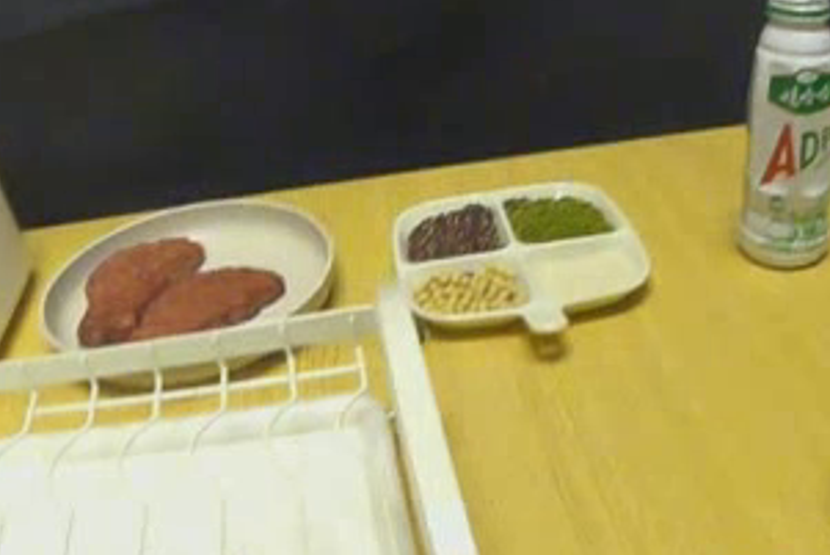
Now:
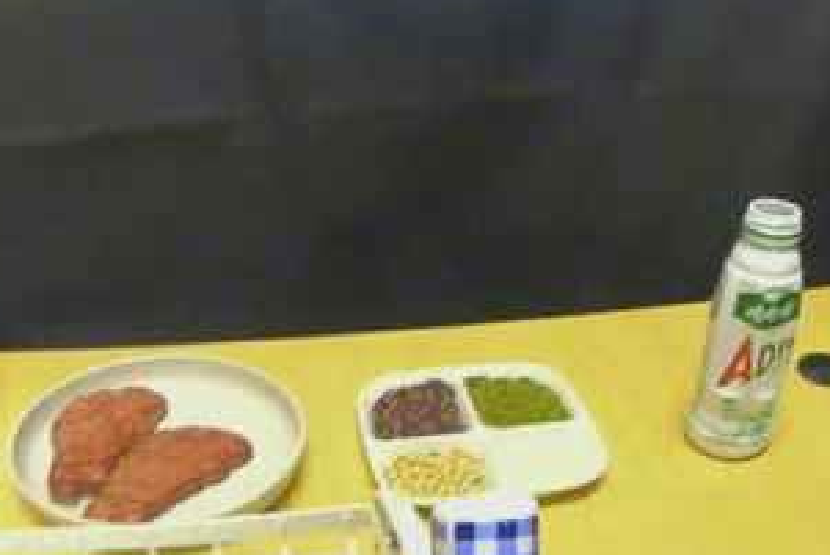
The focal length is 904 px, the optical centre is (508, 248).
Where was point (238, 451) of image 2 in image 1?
[270, 287]
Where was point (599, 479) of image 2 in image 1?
[641, 289]
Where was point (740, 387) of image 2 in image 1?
[785, 183]
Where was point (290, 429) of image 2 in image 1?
[321, 260]
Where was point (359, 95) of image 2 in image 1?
out of view
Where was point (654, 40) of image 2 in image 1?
out of view
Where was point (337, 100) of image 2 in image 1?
out of view
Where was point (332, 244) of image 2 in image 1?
[374, 96]
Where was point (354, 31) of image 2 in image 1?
out of view
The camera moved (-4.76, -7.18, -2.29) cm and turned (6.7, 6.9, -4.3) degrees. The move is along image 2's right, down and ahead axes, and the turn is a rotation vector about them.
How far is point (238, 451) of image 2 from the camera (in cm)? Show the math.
Same point in image 1: (270, 287)
Lens distortion: too large to triangulate
Depth ≈ 54.6 cm
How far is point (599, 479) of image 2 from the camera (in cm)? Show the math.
Same point in image 1: (641, 289)
Lens distortion: too large to triangulate
Depth ≈ 56.3 cm
